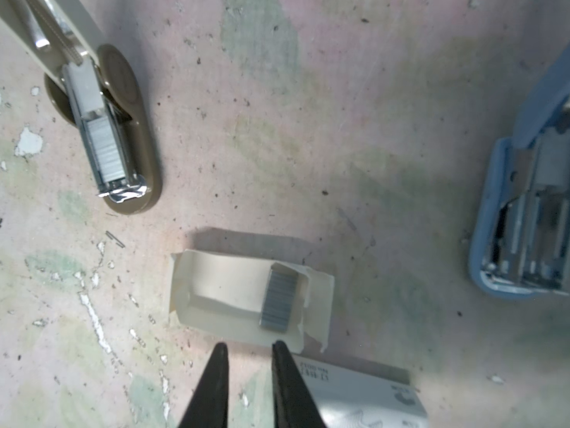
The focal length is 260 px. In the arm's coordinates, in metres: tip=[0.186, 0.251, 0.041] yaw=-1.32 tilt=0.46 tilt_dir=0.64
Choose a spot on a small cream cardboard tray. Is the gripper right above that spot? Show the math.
Small cream cardboard tray: at (218, 283)
Going straight down, the gripper lands at: (254, 321)
Offset right in the picture ≈ -0.017 m
Offset up in the picture ≈ 0.015 m
Picture right, in the arm's axes = (cos(yaw), sin(yaw)) = (cos(-1.32), sin(-1.32)) = (0.248, -0.969)
Picture up, in the arm's axes = (-sin(yaw), cos(yaw)) = (0.969, 0.248)
Move = offset right × picture right + offset up × picture up = -0.017 × (0.248, -0.969) + 0.015 × (0.969, 0.248) = (0.010, 0.020) m
Goal = tip + move = (0.186, 0.251) + (0.010, 0.020) = (0.196, 0.271) m
Distance to move = √(0.010² + 0.020²) = 0.022 m
Lined up (within 0.02 m)? 0.022 ≥ 0.02, so no
